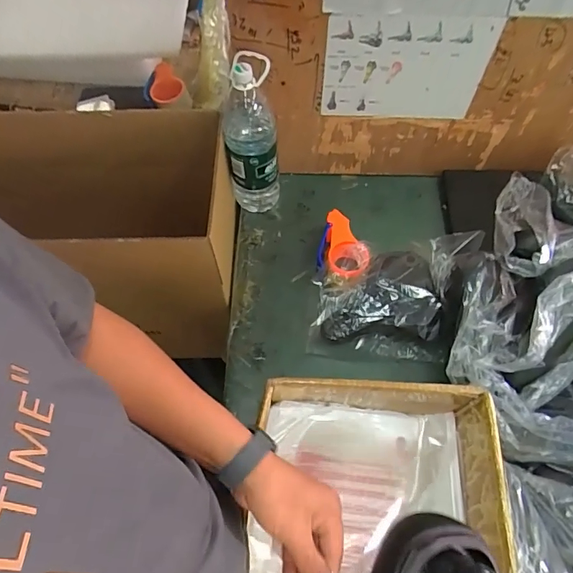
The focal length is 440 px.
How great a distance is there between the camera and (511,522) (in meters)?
0.497

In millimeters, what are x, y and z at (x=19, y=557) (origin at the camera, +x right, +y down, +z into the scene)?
(-103, 105, 169)

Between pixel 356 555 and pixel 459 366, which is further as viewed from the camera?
pixel 459 366

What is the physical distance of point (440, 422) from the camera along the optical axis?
0.668 metres

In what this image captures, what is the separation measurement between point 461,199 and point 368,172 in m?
0.313

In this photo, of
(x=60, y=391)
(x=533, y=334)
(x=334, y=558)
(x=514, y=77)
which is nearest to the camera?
(x=60, y=391)

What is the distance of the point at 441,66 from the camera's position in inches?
28.81

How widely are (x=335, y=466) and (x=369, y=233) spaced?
0.541 m

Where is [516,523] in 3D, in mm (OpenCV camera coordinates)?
(268, 276, 510)

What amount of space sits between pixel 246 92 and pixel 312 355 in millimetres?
476

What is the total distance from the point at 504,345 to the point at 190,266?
506mm

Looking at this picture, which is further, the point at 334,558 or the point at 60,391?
the point at 334,558

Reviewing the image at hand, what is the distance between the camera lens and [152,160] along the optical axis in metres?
0.912

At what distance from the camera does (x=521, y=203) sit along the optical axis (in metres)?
0.802

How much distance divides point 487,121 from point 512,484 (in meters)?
0.632

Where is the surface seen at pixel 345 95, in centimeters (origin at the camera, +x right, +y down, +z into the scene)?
(10.7, -34.8, 79.7)

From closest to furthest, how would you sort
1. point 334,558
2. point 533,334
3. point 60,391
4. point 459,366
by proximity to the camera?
point 60,391, point 334,558, point 533,334, point 459,366

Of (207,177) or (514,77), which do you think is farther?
(207,177)

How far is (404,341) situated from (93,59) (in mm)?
889

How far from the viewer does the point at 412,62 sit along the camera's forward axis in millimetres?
727

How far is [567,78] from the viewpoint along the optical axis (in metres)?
0.735

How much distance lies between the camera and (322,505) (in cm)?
43.0

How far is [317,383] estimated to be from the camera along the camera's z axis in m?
0.578
